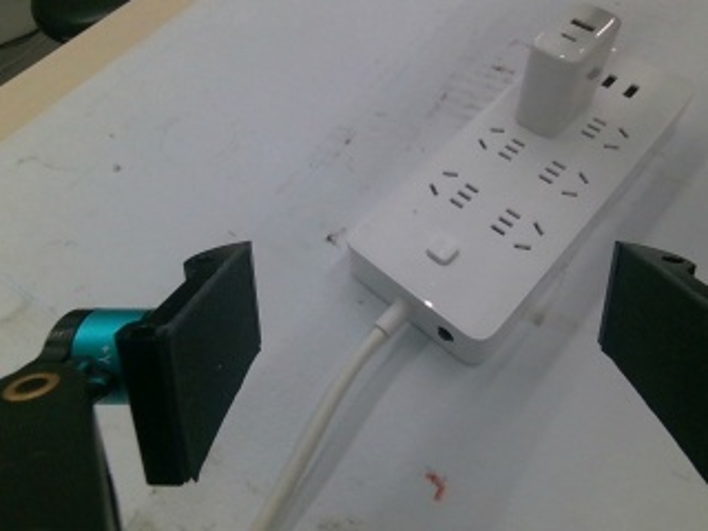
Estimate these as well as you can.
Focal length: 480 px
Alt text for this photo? A white power strip with an adapter plugged in lies between two black gripper jaws.
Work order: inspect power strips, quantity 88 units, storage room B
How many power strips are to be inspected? The work order calls for 88 units to be inspected.
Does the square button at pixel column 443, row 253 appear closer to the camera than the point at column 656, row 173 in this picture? yes
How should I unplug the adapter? Grip the adapter by its body and pull it straight out while holding the strip steady.
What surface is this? A scuffed white tabletop
